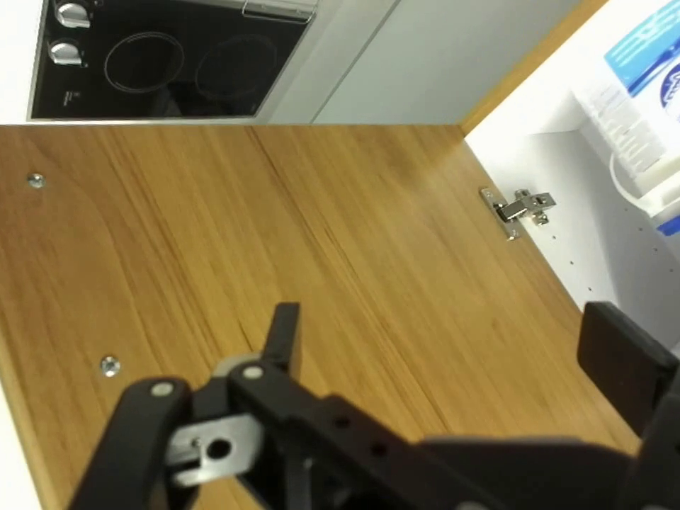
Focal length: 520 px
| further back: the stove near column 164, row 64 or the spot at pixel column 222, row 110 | The spot at pixel column 222, row 110. |
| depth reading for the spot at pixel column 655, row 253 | 70.2 cm. |
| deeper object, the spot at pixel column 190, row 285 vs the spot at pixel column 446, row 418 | The spot at pixel column 446, row 418. |
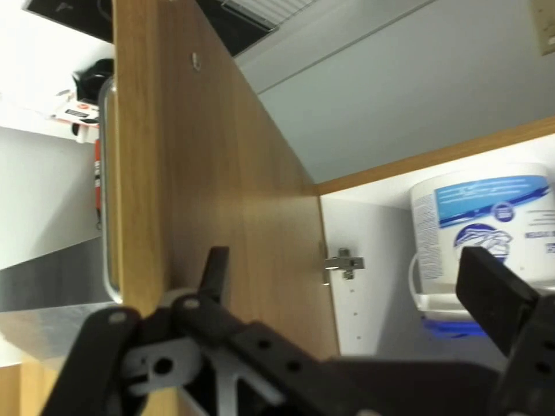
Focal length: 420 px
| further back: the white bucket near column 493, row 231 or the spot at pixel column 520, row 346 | The white bucket near column 493, row 231. |
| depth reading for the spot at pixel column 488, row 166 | 50.0 cm. |
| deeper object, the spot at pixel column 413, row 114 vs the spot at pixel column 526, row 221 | The spot at pixel column 413, row 114. |
